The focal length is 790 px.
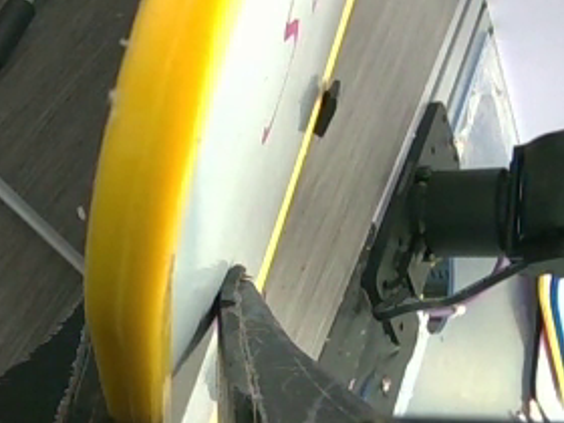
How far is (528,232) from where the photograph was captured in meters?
0.516

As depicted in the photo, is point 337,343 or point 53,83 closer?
point 53,83

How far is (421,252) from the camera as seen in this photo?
57.8 centimetres

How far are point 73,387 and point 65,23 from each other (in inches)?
8.51

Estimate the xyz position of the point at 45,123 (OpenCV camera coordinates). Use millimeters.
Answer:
(-82, -30, 267)

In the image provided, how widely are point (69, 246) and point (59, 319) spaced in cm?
2.6

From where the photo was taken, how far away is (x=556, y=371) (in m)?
0.977

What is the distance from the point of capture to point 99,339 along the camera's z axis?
0.279 feet

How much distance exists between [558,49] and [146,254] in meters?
0.817

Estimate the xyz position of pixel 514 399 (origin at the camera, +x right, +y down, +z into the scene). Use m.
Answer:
(0.238, 0.195, 0.856)

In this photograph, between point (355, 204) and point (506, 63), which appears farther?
point (506, 63)

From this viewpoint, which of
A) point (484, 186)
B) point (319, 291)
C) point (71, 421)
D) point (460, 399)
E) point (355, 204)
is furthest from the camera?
point (460, 399)

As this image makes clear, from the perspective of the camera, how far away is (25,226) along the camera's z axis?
257 mm

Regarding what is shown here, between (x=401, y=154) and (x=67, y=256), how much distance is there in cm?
35.7

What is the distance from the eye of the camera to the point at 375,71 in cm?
54.9

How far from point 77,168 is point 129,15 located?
0.071m

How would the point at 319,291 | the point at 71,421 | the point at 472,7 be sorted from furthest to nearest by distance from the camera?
the point at 472,7 → the point at 319,291 → the point at 71,421

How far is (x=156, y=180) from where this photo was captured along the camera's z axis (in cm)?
7.5

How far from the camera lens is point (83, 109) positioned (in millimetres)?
284

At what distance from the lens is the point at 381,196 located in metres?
0.551

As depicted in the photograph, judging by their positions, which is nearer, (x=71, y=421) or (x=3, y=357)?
(x=71, y=421)

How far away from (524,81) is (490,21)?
85 mm

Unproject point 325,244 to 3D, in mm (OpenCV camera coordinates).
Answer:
(24, 19, 468)
